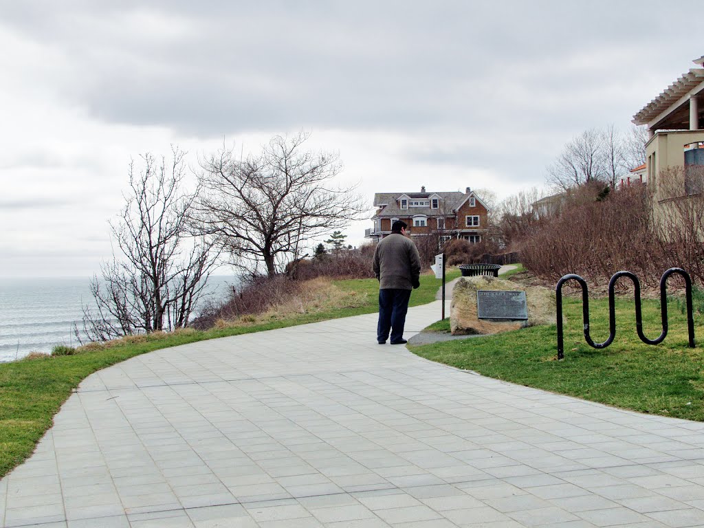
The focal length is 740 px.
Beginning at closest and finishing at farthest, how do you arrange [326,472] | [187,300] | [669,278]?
1. [326,472]
2. [669,278]
3. [187,300]

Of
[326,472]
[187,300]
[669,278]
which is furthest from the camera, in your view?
[187,300]

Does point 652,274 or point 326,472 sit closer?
point 326,472

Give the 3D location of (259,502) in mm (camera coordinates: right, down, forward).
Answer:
(-559, 1441, 4488)

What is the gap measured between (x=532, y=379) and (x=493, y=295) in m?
4.39

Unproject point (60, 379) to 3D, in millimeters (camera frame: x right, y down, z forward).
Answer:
(-3718, 1467, 9453)

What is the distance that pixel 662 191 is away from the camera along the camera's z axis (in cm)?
1797

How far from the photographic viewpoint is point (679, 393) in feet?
24.0

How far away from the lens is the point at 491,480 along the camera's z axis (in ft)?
15.8

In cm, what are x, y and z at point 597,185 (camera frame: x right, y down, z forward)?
(1869, -600, 5659)

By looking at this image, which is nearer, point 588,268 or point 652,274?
point 652,274

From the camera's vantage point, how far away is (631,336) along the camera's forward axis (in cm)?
1031

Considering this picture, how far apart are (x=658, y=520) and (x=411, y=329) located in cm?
1105

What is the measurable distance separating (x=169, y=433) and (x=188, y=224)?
80.8 ft

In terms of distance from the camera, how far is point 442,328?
46.4ft

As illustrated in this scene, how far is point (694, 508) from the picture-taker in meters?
4.16

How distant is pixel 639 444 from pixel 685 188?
12.8 metres

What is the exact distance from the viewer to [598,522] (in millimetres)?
3984

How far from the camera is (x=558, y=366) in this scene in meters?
9.08

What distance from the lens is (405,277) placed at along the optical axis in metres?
12.3

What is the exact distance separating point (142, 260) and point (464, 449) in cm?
1956

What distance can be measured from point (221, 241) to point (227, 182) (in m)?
2.65

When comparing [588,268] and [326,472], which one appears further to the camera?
[588,268]
